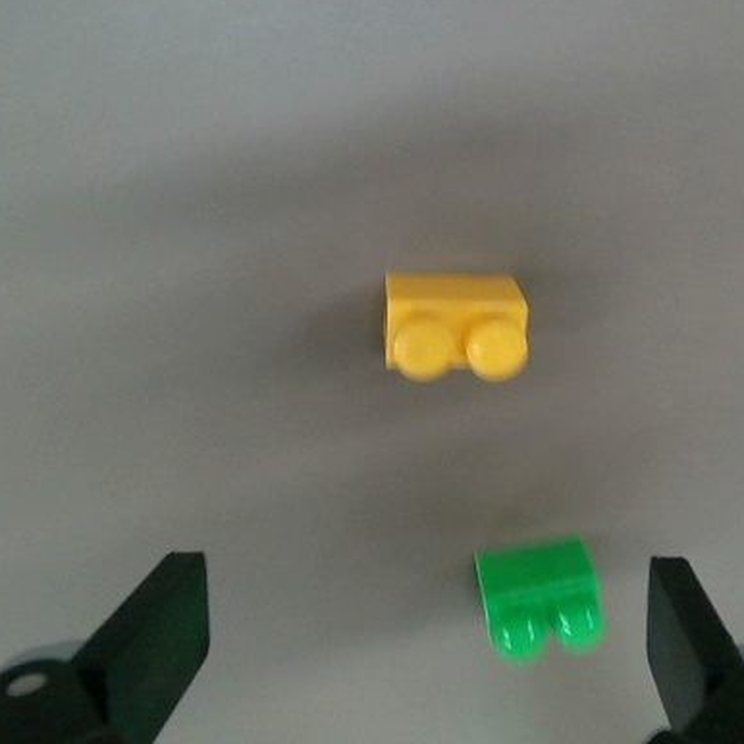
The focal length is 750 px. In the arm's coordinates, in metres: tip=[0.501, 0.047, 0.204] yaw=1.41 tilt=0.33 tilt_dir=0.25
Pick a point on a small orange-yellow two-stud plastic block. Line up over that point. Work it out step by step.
Small orange-yellow two-stud plastic block: at (448, 320)
Where the gripper would land: (395, 259)
Offset right in the image ≈ 0.020 m
Offset up in the image ≈ -0.016 m
Image right, in the arm's axes = (cos(yaw), sin(yaw)) = (cos(1.41), sin(1.41)) = (0.160, 0.987)
Image up, in the arm's axes = (-sin(yaw), cos(yaw)) = (-0.987, 0.160)
Move = offset right × image right + offset up × image up = 0.020 × (0.160, 0.987) + (-0.016) × (-0.987, 0.160) = (0.019, 0.017) m
New position = tip + move = (0.501, 0.047) + (0.019, 0.017) = (0.520, 0.064) m
Distance to move = √(0.019² + 0.017²) = 0.025 m
Lined up to begin with (within 0.02 m)? 0.025 ≥ 0.02, so no
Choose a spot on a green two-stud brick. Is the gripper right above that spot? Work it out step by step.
Green two-stud brick: at (538, 588)
Where the gripper would land: (395, 259)
Offset right in the image ≈ 0.064 m
Offset up in the image ≈ -0.180 m
Image right, in the arm's axes = (cos(yaw), sin(yaw)) = (cos(1.41), sin(1.41)) = (0.160, 0.987)
Image up, in the arm's axes = (-sin(yaw), cos(yaw)) = (-0.987, 0.160)
Move = offset right × image right + offset up × image up = 0.064 × (0.160, 0.987) + (-0.180) × (-0.987, 0.160) = (0.188, 0.034) m
New position = tip + move = (0.501, 0.047) + (0.188, 0.034) = (0.689, 0.081) m
Distance to move = √(0.188² + 0.034²) = 0.191 m
Lined up (within 0.02 m)? 0.191 ≥ 0.02, so no
